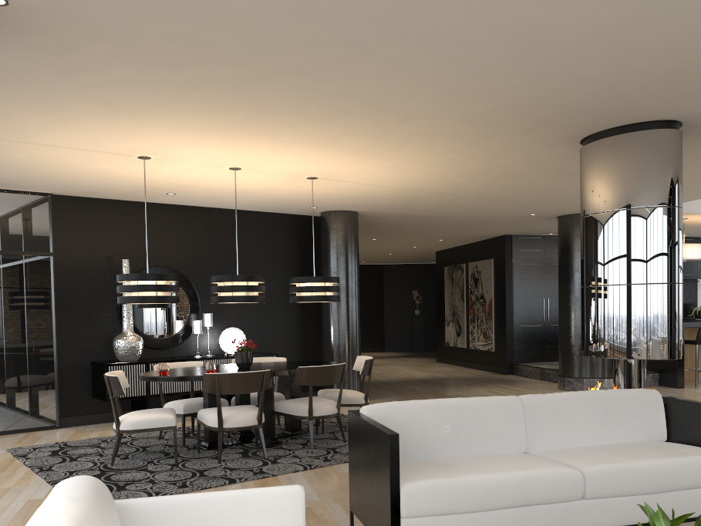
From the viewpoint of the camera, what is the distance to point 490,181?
25.4ft

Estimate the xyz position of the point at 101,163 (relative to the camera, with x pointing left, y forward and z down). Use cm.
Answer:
(232, 654, -92)

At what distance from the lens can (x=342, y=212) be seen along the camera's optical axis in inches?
384

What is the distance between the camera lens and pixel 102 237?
8.41 m

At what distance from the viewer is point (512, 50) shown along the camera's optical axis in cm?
388

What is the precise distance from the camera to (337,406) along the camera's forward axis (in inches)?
260

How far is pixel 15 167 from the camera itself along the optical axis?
263 inches

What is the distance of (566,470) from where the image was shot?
10.8 feet

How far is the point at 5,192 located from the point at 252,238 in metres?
3.11

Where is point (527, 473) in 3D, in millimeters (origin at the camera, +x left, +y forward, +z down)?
(-864, 3225, 1024)

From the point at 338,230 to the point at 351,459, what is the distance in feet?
20.2

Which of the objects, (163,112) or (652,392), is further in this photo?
(163,112)

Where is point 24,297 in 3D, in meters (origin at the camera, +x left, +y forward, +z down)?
(3.71, 7.83, 0.40)

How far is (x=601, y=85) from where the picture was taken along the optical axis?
4.48 meters

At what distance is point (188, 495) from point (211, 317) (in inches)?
271

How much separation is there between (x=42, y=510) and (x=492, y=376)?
465 inches

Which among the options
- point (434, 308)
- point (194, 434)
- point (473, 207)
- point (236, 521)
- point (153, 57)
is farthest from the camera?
point (434, 308)

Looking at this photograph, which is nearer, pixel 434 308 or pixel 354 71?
pixel 354 71

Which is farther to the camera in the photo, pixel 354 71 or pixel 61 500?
pixel 354 71

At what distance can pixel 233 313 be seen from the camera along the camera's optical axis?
9360 millimetres

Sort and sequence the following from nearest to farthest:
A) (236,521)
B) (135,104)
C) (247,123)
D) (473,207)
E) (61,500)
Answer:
(61,500) < (236,521) < (135,104) < (247,123) < (473,207)

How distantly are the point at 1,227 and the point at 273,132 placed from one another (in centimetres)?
402

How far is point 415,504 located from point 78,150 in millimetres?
4494
